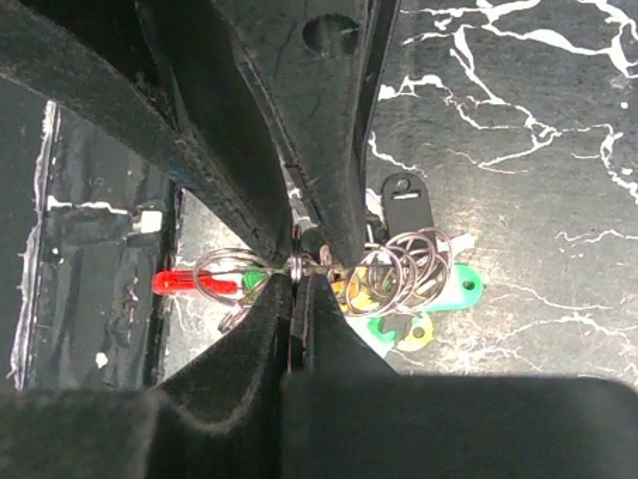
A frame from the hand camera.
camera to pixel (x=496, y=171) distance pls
about 29.1 cm
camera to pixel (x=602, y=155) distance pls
about 28.7 cm
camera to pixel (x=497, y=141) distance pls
about 29.1 cm
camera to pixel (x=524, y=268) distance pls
about 29.1 cm
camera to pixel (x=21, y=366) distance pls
about 31.4 cm
